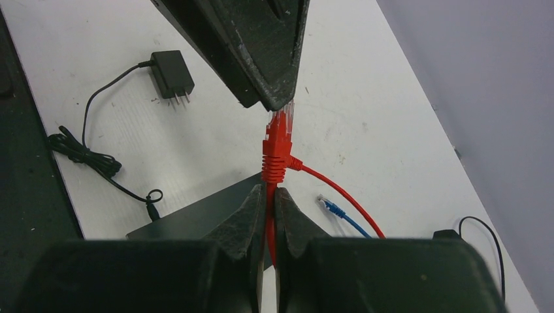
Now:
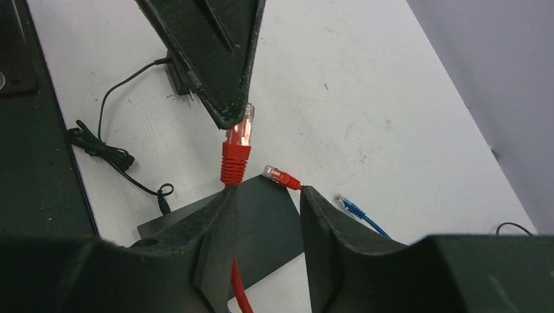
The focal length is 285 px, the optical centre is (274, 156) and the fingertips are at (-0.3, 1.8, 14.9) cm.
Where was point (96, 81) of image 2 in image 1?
[76, 83]
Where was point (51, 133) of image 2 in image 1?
[30, 139]
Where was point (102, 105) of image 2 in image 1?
[86, 110]
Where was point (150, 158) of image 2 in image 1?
[136, 164]
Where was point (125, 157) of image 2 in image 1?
[112, 163]
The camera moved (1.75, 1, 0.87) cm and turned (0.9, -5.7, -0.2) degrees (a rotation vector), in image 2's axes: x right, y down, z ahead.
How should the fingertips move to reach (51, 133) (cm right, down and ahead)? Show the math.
Same point in image 1: (30, 139)
Lens distortion: small
With the camera's turn undone = (30, 139) rotated by (-0.9, 5.7, 0.2) degrees = (76, 144)
Disparity in x = 76 - 51 = 25 px
Pixels from centre = 76 - 274 = -198 px
Depth = (focal length * move right - pixels from centre * move ahead) / disparity = (285 * 1.75 - (-198) * 0.87) / 25 = (498.75 - (-172.26)) / 25 = 671.01 / 25 = 26.8 cm
Right of the camera ≈ -21.3 cm
Down from the camera ≈ -2.2 cm
From the fingertips = (right, down, depth) - fingertips = (-21.3, -2.2, 26.8) - (-0.3, 1.8, 14.9) = (-21.0, -4.0, 11.9) cm
Between the fingers? no
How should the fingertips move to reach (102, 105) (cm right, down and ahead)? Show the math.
Same point in image 1: (86, 110)
Lens distortion: small
With the camera's turn undone = (86, 110) rotated by (-0.9, 5.7, 0.2) degrees = (125, 117)
Disparity in x = 125 - 102 = 23 px
Pixels from centre = 125 - 274 = -149 px
Depth = (focal length * move right - pixels from centre * move ahead) / disparity = (285 * 1.75 - (-149) * 0.87) / 23 = (498.75 - (-129.63)) / 23 = 628.38 / 23 = 27.3 cm
Right of the camera ≈ -16.8 cm
Down from the camera ≈ -4.9 cm
From the fingertips = (right, down, depth) - fingertips = (-16.8, -4.9, 27.3) - (-0.3, 1.8, 14.9) = (-16.5, -6.7, 12.4) cm
Between the fingers? no
